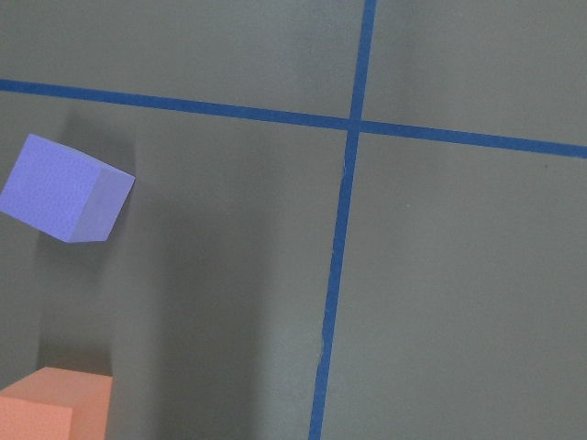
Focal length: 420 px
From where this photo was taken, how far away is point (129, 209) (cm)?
36.9 centimetres
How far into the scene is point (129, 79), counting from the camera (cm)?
37.1 centimetres
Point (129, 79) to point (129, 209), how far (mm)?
114 millimetres
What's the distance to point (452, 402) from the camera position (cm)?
35.9 centimetres
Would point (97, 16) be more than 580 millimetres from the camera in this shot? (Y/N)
N
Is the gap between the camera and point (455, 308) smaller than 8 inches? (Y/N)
N
